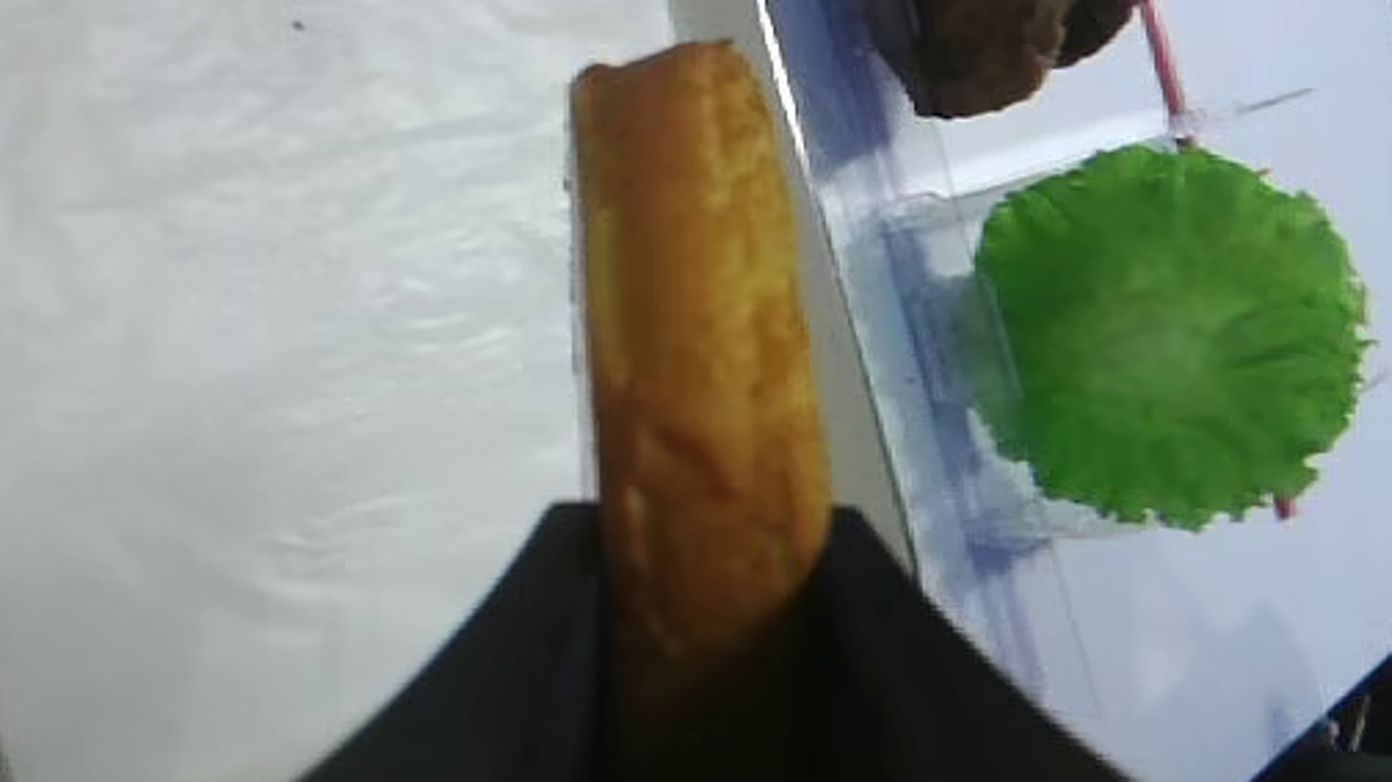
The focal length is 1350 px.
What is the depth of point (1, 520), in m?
0.266
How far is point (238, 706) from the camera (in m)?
0.288
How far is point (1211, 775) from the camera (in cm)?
49.0
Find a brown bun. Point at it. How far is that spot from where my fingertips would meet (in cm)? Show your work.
Where the fingertips would meet: at (713, 602), depth ≈ 12.1 cm
Brown bun: at (708, 421), depth ≈ 10.2 cm
Forward = object depth - fingertip depth = 10.2 - 12.1 = -1.9 cm
Right of the fingertips ≈ -0.1 cm
Down from the fingertips ≈ -1.8 cm
Distance = √(forward² + right² + down²) = √((-1.9)² + (-0.1)² + (-1.8)²) = 2.6 cm
